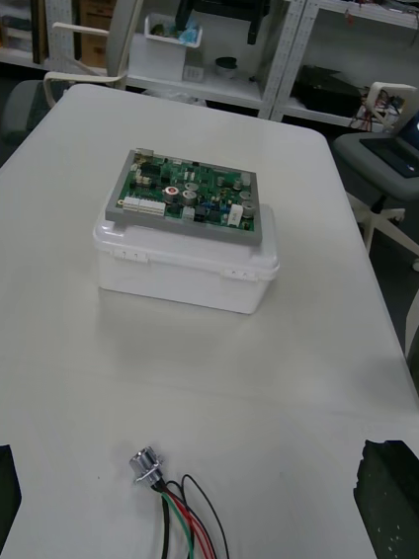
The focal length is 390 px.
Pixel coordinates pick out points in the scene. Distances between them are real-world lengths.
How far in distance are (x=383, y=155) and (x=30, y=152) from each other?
1.483m

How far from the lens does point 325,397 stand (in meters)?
0.524

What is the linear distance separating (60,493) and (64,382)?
4.92 inches

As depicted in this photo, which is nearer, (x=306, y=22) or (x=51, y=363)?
(x=51, y=363)

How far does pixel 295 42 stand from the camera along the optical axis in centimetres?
245.3

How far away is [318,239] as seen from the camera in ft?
2.587

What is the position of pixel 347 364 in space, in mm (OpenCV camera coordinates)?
(202, 125, 572)

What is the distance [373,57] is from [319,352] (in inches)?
118.78

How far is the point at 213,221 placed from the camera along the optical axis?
48.7cm

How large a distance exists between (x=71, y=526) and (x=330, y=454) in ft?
0.976

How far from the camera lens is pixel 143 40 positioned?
2435 mm

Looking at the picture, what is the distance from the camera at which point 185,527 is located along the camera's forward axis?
37.5 centimetres

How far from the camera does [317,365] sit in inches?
22.02

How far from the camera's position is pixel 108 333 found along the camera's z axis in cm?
52.6

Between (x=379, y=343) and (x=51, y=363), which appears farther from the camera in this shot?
(x=379, y=343)

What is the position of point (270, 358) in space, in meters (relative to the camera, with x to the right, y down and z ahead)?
(0.086, 0.111, 0.552)

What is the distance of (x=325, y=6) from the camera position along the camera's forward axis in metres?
2.289

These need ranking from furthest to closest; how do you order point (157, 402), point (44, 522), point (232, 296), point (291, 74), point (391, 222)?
point (291, 74) > point (391, 222) > point (232, 296) > point (157, 402) > point (44, 522)

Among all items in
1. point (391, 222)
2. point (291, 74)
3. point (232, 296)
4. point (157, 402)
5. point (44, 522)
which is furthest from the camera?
point (291, 74)

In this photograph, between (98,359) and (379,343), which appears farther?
(379,343)

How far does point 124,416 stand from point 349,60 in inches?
125.52

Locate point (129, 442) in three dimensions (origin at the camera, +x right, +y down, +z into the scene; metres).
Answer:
(-0.089, 0.183, 0.428)

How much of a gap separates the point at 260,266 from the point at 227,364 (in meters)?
0.141
